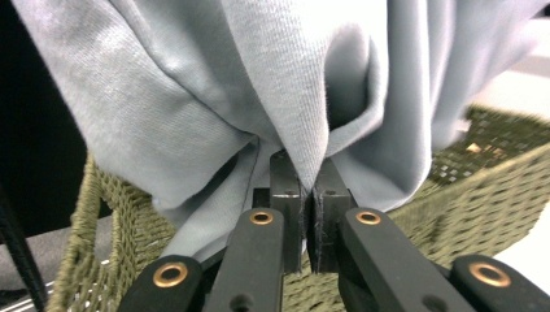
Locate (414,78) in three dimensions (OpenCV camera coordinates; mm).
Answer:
(46, -26, 93)

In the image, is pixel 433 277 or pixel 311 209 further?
pixel 311 209

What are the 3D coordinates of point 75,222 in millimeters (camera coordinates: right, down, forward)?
(-135, 46, 190)

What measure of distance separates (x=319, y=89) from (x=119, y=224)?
0.274 m

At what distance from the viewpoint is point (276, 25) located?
0.210ft

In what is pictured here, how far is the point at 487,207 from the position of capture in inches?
8.36

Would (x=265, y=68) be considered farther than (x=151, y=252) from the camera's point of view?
No

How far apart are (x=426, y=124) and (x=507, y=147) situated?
239 mm

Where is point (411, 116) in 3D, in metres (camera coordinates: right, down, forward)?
(0.048, -0.014, 0.097)

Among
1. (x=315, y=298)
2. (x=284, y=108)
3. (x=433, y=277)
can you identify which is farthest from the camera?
(x=315, y=298)

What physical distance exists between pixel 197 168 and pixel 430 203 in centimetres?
14.8

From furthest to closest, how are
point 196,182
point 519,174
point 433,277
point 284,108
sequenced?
point 519,174
point 196,182
point 284,108
point 433,277

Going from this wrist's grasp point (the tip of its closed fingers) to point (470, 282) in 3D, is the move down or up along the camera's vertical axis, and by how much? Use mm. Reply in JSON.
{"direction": "down", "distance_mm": 17}

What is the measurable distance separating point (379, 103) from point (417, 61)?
19mm

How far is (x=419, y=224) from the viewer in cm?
18.0

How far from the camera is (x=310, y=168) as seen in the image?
0.083 m

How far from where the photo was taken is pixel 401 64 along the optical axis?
0.305ft

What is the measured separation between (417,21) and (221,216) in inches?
4.04

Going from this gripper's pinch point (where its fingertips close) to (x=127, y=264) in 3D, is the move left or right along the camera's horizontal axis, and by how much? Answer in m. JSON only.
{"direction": "left", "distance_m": 0.143}

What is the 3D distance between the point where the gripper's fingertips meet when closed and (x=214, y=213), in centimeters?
4.0

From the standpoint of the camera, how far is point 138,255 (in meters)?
0.297

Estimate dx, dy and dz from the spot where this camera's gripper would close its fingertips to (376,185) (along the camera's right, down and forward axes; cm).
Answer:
(3.7, 0.7, 1.3)

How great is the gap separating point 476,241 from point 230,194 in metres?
0.224

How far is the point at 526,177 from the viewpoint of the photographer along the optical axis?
21.8 centimetres

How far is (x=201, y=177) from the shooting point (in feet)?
0.371

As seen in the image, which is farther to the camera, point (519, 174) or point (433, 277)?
point (519, 174)

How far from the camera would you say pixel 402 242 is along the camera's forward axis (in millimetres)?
60
